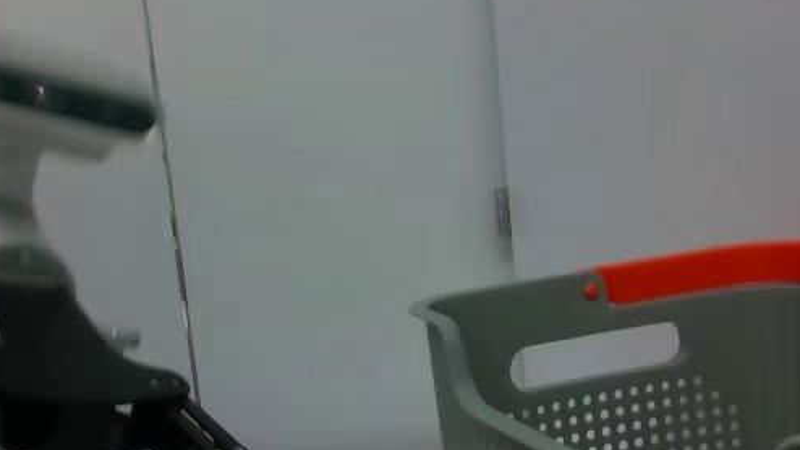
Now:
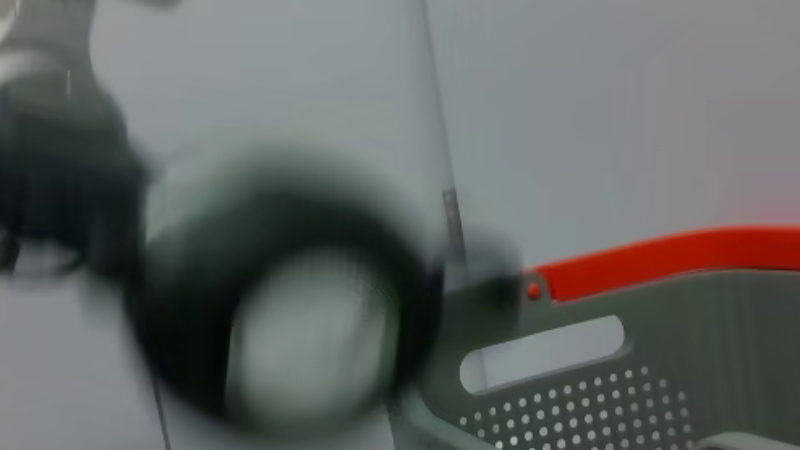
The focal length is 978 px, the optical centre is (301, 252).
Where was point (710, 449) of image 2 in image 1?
[796, 447]
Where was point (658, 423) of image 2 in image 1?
[707, 435]
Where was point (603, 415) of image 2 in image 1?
[652, 422]
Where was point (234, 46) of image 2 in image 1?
[295, 30]
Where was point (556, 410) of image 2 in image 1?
[605, 414]
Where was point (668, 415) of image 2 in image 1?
[717, 427]
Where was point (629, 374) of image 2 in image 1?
[681, 383]
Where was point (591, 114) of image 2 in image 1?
[656, 119]
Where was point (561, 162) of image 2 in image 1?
[620, 167]
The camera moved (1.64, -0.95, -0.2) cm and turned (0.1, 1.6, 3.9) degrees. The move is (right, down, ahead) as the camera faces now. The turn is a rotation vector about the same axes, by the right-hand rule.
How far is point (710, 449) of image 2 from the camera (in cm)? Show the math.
In image 1: (796, 447)
Lens distortion: small
With the camera's turn undone = (796, 447) rotated by (-0.1, -1.6, -3.9) degrees = (774, 413)
Disparity in x = 774 - 710 = 64 px
Pixels from centre = 774 - 301 = 473 px
Depth = (focal length · move right - pixels from centre · move ahead) / disparity = (978 · 1.64 - 473 · (-0.2)) / 64 = (1603.92 - (-94.6)) / 64 = 1698.52 / 64 = 26.5 cm
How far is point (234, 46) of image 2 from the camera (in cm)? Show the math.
In image 1: (295, 30)
Lens distortion: small
With the camera's turn undone = (295, 30) rotated by (-0.1, -1.6, -3.9) degrees = (253, 33)
Disparity in x = 253 - 234 = 19 px
Pixels from centre = 253 - 301 = -48 px
Depth = (focal length · move right - pixels from centre · move ahead) / disparity = (978 · 1.64 - (-48) · (-0.2)) / 19 = (1603.92 - 9.6) / 19 = 1594.32 / 19 = 83.9 cm
